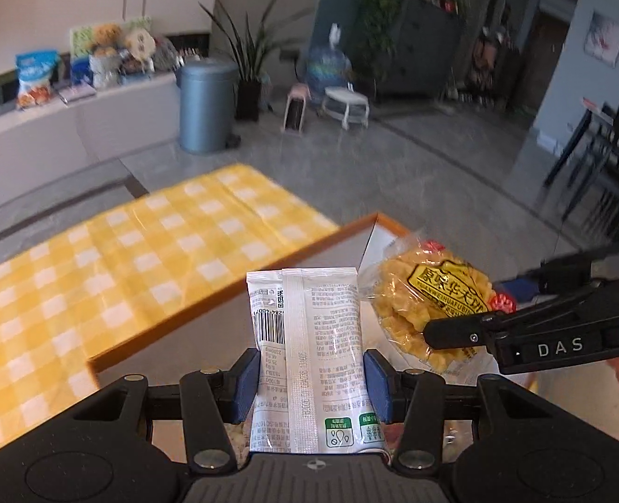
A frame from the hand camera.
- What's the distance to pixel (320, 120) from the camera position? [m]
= 2.0
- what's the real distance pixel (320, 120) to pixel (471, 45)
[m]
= 2.8
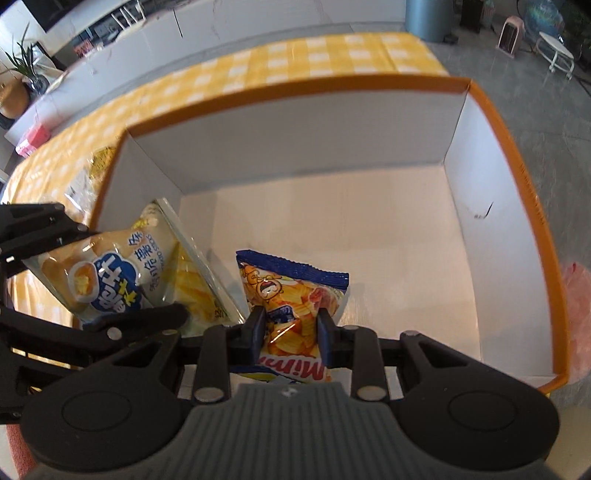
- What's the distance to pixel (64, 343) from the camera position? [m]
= 0.1
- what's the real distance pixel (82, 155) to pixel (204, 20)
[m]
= 1.1
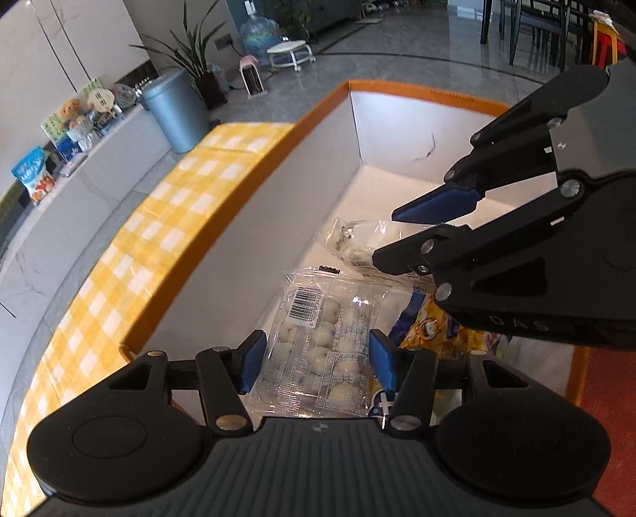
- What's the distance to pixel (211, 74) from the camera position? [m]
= 1.4
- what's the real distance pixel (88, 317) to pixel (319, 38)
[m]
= 2.7
